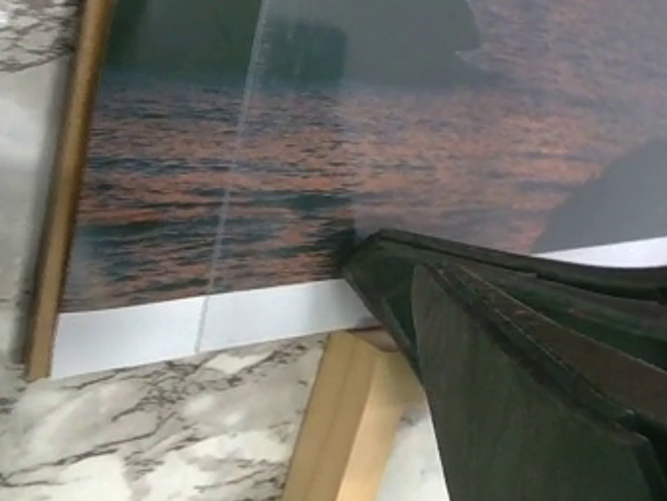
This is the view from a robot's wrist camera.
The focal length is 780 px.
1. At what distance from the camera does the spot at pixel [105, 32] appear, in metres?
Estimated at 0.146 metres.
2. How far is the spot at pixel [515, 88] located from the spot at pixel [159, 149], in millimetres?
Roughly 146 millimetres in a straight line.
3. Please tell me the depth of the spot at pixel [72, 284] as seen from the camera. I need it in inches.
I'd say 6.3 inches.
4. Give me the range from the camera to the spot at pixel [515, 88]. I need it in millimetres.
Approximately 268 millimetres.
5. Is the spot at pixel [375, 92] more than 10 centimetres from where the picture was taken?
Yes
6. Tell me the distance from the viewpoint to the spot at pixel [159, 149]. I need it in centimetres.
It's about 16.6 centimetres away.
